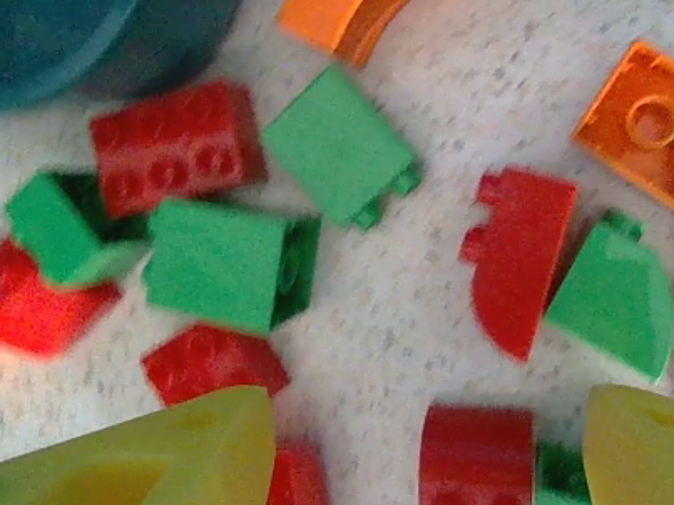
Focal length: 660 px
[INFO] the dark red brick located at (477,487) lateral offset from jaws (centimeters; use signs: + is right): 1.5
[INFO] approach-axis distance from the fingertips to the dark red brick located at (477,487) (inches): 2.1
